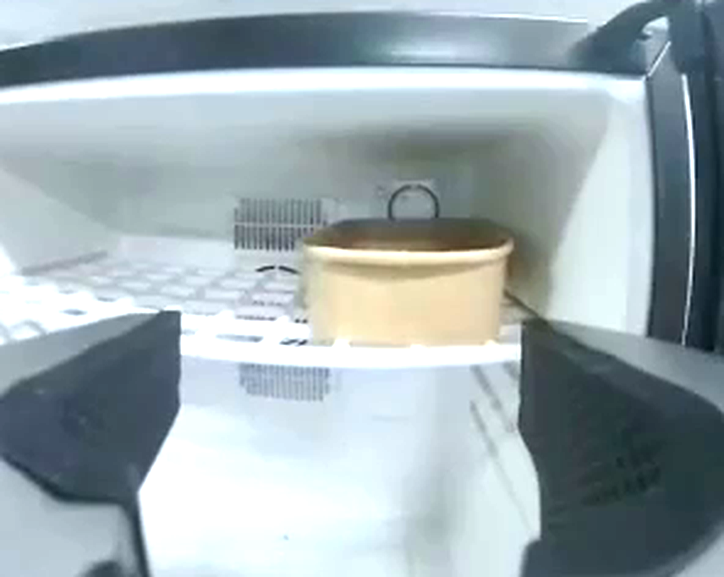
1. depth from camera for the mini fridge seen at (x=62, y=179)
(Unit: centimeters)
approx. 25.3 centimetres
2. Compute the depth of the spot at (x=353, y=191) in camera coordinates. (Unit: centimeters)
approx. 32.1 centimetres
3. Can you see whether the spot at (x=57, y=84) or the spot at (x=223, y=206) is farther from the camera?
the spot at (x=223, y=206)
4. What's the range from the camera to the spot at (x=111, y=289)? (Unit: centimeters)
approx. 24.5 centimetres
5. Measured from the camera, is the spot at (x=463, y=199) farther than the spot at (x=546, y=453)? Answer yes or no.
yes
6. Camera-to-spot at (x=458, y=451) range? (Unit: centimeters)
approx. 36.8 centimetres
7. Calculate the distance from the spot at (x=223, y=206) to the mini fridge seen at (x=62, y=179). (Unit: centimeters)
approx. 14.6 centimetres
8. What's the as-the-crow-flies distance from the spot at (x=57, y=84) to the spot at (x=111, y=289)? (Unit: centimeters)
approx. 16.5 centimetres
